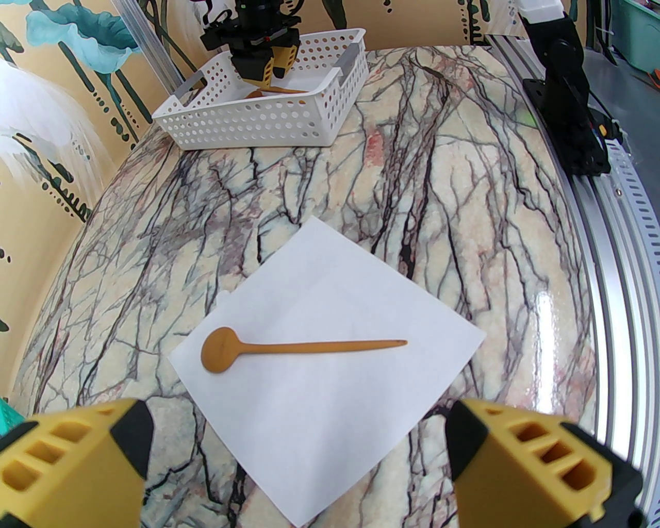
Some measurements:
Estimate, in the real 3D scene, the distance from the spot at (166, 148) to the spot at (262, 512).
They're about 0.561 metres apart.
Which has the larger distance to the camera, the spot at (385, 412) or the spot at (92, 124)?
The spot at (92, 124), I'd say.
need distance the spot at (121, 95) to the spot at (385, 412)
The distance is about 0.751 metres.
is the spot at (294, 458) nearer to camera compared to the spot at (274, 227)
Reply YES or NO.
YES
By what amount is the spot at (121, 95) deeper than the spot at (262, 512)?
Roughly 0.417 metres farther from the camera.
